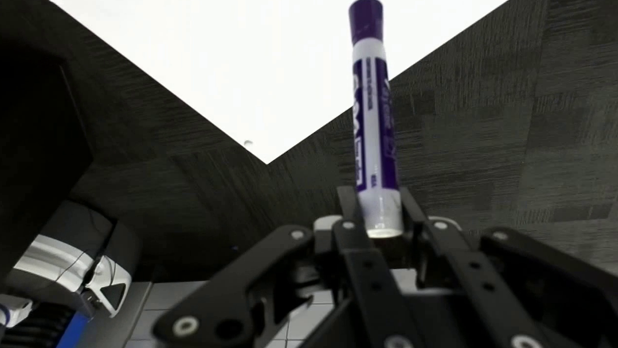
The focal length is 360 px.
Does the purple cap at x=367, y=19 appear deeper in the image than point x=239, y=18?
No.

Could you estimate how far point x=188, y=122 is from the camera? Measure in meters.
1.236 meters.

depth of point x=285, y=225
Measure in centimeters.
162.0 centimeters.

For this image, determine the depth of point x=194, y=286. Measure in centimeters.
191.6 centimeters.

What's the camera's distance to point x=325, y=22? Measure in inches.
12.4 inches.

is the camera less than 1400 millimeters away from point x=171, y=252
No.

